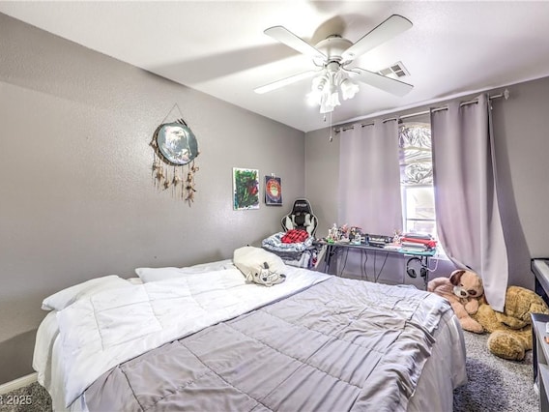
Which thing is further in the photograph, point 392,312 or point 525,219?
point 525,219

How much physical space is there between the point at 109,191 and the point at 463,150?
3.59 m

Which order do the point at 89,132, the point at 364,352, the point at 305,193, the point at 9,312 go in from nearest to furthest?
1. the point at 364,352
2. the point at 9,312
3. the point at 89,132
4. the point at 305,193

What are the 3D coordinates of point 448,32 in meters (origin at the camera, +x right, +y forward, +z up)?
(1.26, 1.68, 1.25)

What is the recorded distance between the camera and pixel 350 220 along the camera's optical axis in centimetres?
348

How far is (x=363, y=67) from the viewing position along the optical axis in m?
2.15

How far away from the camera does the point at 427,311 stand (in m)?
1.45

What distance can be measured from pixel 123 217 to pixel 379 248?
8.83 ft

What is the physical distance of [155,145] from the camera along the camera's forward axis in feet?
7.85

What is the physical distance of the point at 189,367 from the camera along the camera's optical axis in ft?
3.38

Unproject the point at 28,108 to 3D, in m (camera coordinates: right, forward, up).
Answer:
(-1.70, 1.78, 0.67)

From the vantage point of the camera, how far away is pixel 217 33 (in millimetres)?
1800

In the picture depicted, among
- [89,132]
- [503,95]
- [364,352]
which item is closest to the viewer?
[364,352]

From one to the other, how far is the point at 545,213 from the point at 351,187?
2.00 metres

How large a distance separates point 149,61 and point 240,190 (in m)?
1.55

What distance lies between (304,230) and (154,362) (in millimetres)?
2716

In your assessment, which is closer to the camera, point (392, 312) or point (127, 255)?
point (392, 312)

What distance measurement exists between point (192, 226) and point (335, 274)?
2.26 m

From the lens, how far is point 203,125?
9.05 feet

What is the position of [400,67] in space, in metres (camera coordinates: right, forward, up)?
(1.14, 2.13, 1.25)

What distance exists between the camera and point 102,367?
105cm

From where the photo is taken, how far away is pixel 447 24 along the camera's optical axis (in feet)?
5.28
